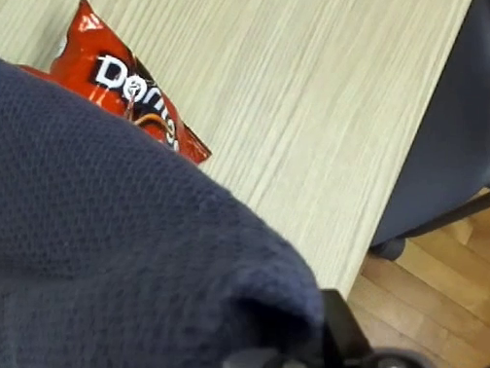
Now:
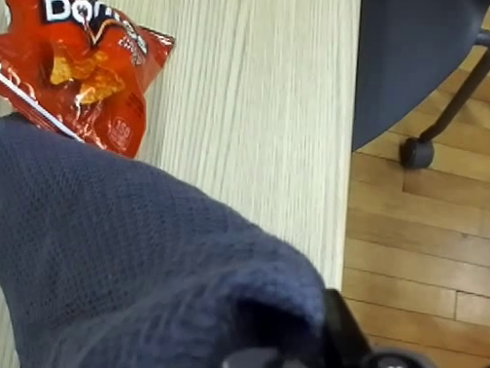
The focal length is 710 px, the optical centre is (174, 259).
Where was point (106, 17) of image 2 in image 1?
[153, 110]
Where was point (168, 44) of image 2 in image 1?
[203, 154]
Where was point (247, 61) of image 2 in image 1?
[275, 185]
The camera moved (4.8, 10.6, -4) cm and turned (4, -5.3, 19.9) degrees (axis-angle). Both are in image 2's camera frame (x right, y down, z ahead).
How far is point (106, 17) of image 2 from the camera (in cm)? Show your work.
Same point in image 1: (153, 110)
Lens distortion: small
Without the rotation = (153, 110) rotated by (-4, 5.3, -19.9) degrees = (177, 165)
Shift in y = 165 - 17 = 148 px
Pixels from centre = 165 - 259 = -94 px
Depth = (focal length × move down - pixels from centre × move ahead) / shift = (710 × 10.6 - (-94) × (-4)) / 148 = (7526 - 376) / 148 = 7150 / 148 = 48.3 cm
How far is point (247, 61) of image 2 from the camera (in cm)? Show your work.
Same point in image 1: (275, 185)
Lens distortion: small
Without the rotation = (275, 185) rotated by (-4, 5.3, -19.9) degrees = (318, 192)
Shift in y = 192 - 61 = 131 px
Pixels from centre = 192 - 259 = -67 px
Depth = (focal length × move down - pixels from centre × move ahead) / shift = (710 × 10.6 - (-67) × (-4)) / 131 = (7526 - 268) / 131 = 7258 / 131 = 55.4 cm
